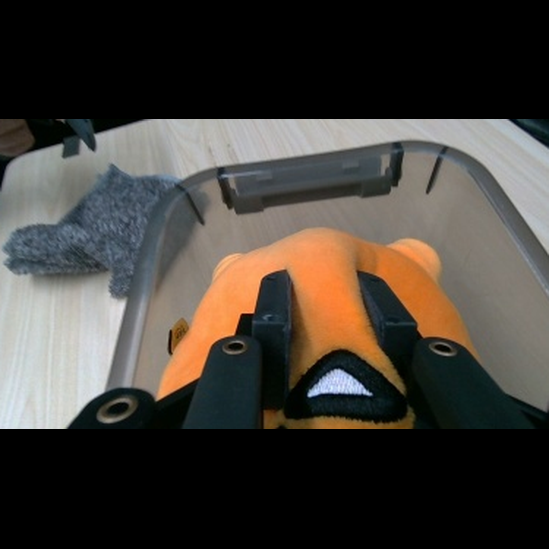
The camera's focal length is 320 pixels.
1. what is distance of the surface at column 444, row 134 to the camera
Somewhere near 358 mm.
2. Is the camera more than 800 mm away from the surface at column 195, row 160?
no
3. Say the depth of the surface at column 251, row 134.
Its depth is about 407 mm.
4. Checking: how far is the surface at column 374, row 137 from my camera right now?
Maybe 372 mm.
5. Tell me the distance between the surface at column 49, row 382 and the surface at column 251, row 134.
Close to 338 mm.
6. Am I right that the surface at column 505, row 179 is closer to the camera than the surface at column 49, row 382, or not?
no
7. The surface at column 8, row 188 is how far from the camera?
About 414 mm from the camera.
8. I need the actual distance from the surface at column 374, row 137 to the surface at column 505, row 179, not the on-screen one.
Roughly 148 mm in a straight line.
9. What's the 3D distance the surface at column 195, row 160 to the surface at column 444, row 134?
approx 296 mm
